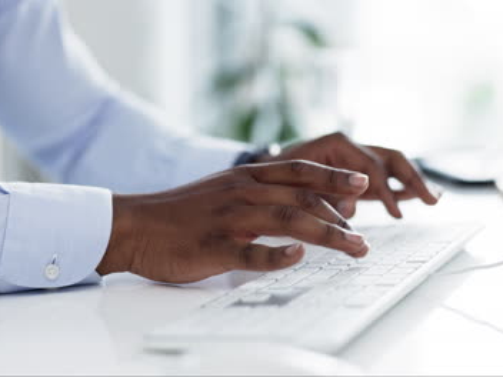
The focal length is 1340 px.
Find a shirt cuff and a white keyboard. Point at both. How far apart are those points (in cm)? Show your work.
Shirt cuff: at (53, 234), depth ≈ 106.1 cm
White keyboard: at (320, 293), depth ≈ 93.7 cm
Gap in the image plane ≈ 20.6 cm
Depth gap = 106.1 - 93.7 = 12.4 cm
Total distance = √(gap in the image plane² + depth gap²) = √(20.6² + 12.4²) = 24.0 cm
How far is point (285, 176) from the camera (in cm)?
108.8
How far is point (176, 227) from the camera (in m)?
1.064
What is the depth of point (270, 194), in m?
1.058
